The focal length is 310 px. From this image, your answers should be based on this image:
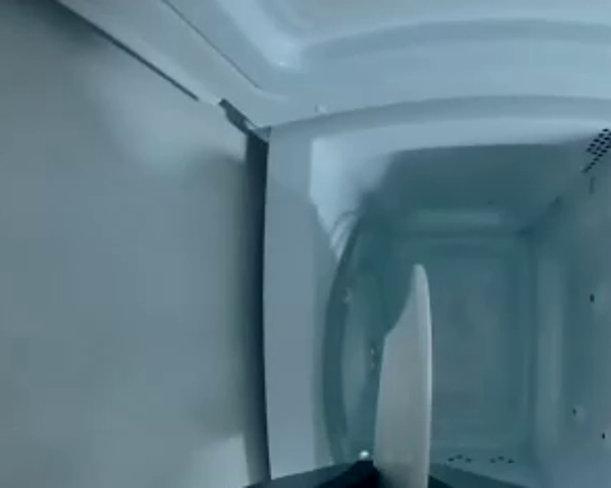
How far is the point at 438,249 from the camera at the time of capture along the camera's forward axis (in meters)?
0.373

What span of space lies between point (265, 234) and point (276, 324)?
50mm

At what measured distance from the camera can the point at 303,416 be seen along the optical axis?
157mm

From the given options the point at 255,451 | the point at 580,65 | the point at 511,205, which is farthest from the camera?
the point at 511,205

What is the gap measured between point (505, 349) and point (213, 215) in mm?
352

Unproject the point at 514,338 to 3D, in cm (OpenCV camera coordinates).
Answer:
(24.9, 10.9, 31.2)

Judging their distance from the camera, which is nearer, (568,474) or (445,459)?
(568,474)

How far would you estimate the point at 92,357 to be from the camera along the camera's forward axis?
0.095 m

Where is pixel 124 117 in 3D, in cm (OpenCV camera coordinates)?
(-7.2, -5.0, 12.1)

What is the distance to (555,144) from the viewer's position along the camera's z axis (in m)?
0.144

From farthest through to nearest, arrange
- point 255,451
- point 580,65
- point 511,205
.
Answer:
point 511,205
point 255,451
point 580,65

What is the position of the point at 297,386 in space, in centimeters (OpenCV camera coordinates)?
(-0.7, 7.7, 16.1)

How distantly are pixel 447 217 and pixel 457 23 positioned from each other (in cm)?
27.5

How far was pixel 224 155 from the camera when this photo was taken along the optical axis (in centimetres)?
17.3

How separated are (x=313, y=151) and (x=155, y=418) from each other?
0.494 ft

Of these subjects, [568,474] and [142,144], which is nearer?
[142,144]

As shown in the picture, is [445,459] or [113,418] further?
[445,459]

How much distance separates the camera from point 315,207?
0.588ft

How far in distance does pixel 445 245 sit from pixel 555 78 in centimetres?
28.5

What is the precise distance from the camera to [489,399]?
309 mm

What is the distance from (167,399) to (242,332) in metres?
0.057

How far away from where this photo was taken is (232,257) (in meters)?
0.170

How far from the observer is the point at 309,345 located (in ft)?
0.537
